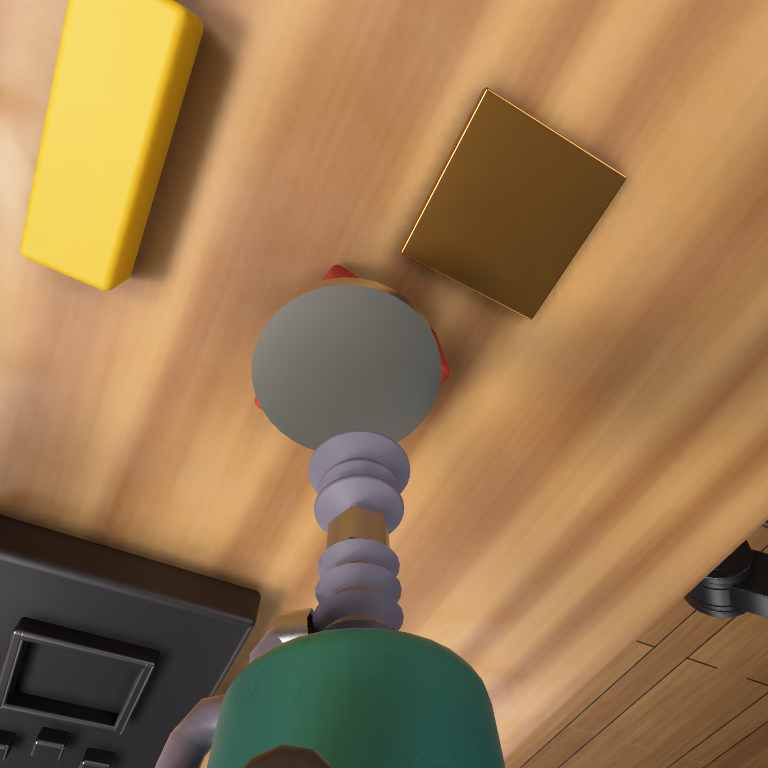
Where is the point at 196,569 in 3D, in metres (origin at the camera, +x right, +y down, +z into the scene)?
(-0.097, 0.096, 0.258)

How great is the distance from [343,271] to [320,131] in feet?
0.153

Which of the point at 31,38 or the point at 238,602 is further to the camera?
the point at 238,602

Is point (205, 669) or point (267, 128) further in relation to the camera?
point (205, 669)

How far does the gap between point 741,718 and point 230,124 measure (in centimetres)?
234.1

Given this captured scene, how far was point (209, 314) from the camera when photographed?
0.196m

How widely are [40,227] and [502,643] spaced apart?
30.6cm

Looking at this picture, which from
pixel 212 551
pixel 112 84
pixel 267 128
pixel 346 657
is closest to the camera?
pixel 346 657

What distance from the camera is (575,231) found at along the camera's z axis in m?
0.184

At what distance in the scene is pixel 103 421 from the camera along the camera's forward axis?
216mm

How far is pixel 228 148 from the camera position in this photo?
170 millimetres

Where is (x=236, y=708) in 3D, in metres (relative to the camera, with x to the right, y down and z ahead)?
(-0.019, 0.041, 0.063)

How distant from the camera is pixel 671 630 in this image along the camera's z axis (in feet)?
4.819

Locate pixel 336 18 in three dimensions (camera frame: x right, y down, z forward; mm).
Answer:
(-15, -113, 155)

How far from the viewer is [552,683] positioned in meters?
0.319

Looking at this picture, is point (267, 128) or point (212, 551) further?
point (212, 551)

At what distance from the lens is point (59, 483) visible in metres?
0.229

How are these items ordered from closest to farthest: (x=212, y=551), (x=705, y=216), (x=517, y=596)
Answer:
(x=705, y=216)
(x=212, y=551)
(x=517, y=596)

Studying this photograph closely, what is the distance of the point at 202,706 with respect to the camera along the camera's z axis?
7.8 cm

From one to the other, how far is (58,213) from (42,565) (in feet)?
0.520

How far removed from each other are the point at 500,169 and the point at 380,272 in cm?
5.6

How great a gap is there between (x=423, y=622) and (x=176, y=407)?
0.183 metres

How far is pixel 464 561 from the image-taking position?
265 millimetres
